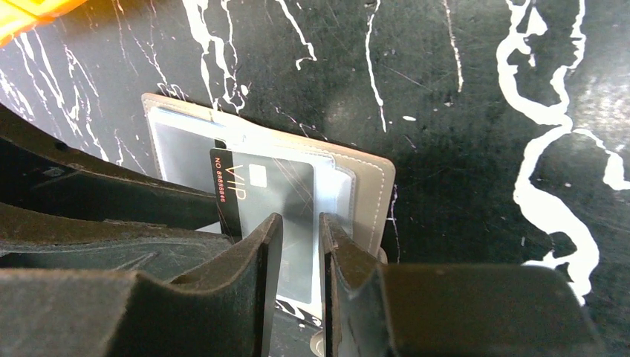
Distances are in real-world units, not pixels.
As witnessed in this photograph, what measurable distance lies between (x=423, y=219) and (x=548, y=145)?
50 mm

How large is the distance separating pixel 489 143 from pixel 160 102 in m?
0.179

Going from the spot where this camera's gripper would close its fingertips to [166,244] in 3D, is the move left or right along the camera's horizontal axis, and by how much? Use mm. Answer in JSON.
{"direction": "left", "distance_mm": 58}

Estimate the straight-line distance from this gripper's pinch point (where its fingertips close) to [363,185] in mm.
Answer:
35

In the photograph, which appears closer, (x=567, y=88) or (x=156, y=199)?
(x=567, y=88)

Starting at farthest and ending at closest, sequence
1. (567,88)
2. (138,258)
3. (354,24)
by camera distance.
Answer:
(138,258)
(354,24)
(567,88)

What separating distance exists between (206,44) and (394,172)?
0.353 ft

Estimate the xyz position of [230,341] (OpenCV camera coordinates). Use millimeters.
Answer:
(-17, 32, 65)

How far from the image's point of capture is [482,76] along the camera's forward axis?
97 mm

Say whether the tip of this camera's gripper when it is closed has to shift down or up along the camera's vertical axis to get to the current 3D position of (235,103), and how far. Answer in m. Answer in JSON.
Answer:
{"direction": "up", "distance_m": 0.057}

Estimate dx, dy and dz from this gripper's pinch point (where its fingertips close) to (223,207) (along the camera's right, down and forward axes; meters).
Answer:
(-0.040, -0.004, 0.019)

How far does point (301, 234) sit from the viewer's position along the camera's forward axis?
0.164 meters

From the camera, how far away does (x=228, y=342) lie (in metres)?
0.063

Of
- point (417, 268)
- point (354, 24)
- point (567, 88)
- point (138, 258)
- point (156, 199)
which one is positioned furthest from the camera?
point (156, 199)

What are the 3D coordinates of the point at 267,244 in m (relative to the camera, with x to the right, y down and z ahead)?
(-0.016, 0.021, 0.110)

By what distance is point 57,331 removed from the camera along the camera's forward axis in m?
0.030

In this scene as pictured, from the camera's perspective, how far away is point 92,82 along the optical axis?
9.11 inches

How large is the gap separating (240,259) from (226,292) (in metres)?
0.027

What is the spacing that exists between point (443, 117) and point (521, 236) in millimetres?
49

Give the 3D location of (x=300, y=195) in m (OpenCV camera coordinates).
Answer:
(-0.007, 0.006, 0.151)

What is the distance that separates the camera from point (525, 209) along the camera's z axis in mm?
106

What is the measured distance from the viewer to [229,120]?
166mm

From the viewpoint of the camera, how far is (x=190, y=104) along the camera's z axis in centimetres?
17.9

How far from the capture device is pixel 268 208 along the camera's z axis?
0.162 m

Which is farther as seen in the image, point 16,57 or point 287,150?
point 16,57

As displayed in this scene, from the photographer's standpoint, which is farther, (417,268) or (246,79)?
(246,79)

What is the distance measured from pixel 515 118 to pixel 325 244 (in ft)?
0.239
